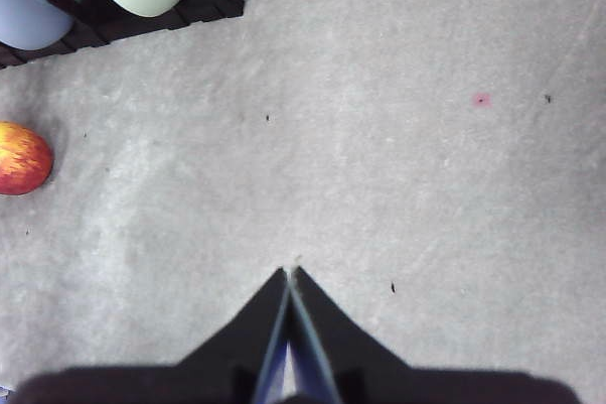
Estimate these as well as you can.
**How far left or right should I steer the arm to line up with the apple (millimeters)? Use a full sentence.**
I need to move sideways to line up with the apple, and the move is 268 mm left.

